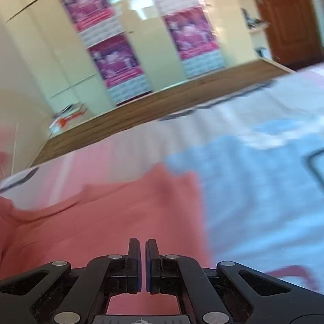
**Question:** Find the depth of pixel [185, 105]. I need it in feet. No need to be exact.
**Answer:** 5

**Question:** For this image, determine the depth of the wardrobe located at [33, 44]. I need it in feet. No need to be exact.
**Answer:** 7

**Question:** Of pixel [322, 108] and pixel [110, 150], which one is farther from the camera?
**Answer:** pixel [110, 150]

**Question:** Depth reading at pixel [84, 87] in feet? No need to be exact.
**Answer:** 8

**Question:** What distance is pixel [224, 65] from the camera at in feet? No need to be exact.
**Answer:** 8

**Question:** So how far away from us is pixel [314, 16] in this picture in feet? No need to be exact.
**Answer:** 8

